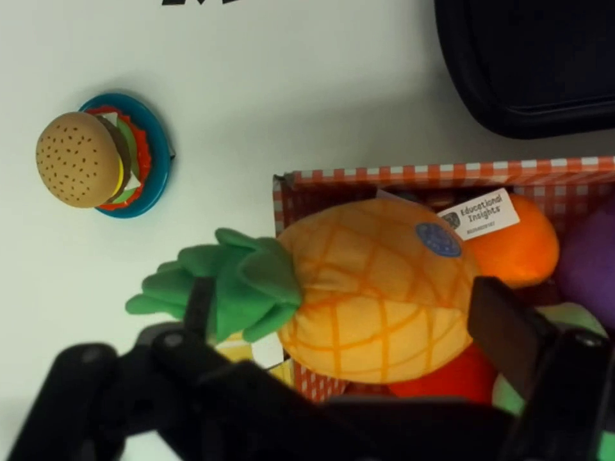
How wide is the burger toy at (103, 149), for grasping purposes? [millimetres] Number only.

91

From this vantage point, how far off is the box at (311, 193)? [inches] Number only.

10.4

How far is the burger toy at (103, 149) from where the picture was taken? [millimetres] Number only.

317

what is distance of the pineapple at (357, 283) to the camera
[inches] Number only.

7.4

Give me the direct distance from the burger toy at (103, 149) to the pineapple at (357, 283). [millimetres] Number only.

207

